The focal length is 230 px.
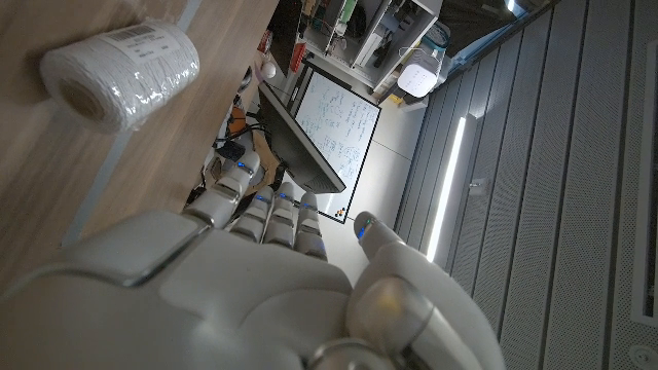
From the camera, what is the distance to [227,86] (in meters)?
0.448

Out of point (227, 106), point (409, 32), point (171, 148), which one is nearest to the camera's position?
point (171, 148)

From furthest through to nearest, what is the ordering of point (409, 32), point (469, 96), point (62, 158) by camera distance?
point (469, 96)
point (409, 32)
point (62, 158)

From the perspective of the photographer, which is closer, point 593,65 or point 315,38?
point 593,65

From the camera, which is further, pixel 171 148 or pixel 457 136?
pixel 457 136

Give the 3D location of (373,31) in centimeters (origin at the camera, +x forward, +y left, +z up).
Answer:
(186.4, -40.2, 120.3)

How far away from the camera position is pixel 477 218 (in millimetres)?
1628

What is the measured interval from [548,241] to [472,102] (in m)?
1.325

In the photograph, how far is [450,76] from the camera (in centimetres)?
242.3

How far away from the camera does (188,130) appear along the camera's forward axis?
14.14 inches

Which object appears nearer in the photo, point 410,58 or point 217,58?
point 217,58

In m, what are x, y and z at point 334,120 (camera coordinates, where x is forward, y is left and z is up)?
(2.145, -0.095, 0.607)

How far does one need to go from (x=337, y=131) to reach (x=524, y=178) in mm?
1411

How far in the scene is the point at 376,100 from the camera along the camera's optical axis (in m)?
2.500

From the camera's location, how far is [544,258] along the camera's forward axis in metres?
1.186

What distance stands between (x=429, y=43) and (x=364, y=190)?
4.362 feet

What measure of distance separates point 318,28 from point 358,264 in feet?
7.200

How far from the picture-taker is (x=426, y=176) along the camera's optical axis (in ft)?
7.536

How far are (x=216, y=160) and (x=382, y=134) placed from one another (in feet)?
6.349

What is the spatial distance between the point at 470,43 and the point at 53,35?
2.643 metres

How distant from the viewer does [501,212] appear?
58.63 inches

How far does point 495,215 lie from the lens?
1518 mm

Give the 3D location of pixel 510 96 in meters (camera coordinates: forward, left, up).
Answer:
(1.723, -1.405, 0.660)
